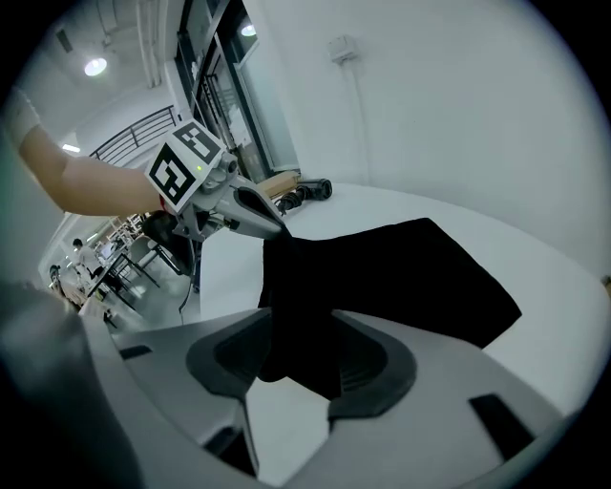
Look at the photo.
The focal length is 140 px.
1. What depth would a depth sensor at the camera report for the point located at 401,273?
7.5 inches
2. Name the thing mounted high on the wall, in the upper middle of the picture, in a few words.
A small pale box
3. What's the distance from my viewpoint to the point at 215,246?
17.8 inches
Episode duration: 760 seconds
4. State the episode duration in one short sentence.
The episode duration is 760 seconds.
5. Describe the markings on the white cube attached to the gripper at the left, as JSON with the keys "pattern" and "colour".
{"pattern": "square fiducial markers", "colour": "black and white"}
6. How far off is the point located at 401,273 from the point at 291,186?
25.7 inches
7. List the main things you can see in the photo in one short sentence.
There is a black cloth on a white table, two grippers, a person's arm, a wall box, and people in the background.
